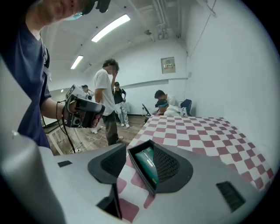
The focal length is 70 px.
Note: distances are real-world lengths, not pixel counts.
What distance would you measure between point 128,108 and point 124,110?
2.563 ft

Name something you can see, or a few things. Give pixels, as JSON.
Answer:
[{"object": "packet", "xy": [148, 166]}, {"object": "container", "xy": [139, 172]}]

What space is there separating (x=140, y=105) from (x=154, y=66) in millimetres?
1708

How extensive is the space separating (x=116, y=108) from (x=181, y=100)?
2312 mm

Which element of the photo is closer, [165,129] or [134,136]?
[165,129]

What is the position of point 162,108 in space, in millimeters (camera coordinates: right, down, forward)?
(441, -56, 1230)

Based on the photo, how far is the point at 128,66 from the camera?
2.40 metres

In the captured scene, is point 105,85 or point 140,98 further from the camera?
point 140,98

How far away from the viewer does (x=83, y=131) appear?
82.53 inches

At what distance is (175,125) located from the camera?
0.58m

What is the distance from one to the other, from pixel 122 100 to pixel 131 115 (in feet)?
3.94

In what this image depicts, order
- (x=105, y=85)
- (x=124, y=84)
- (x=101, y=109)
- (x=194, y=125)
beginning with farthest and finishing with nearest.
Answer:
(x=124, y=84) → (x=105, y=85) → (x=194, y=125) → (x=101, y=109)

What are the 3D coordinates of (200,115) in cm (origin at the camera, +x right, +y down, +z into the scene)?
(139.0, 8.3, 118.8)

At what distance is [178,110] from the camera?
1025 millimetres

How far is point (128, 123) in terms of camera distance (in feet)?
7.63

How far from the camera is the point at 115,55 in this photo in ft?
7.69

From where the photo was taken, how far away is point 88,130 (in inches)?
85.40

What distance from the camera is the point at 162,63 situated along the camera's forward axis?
1.93 m
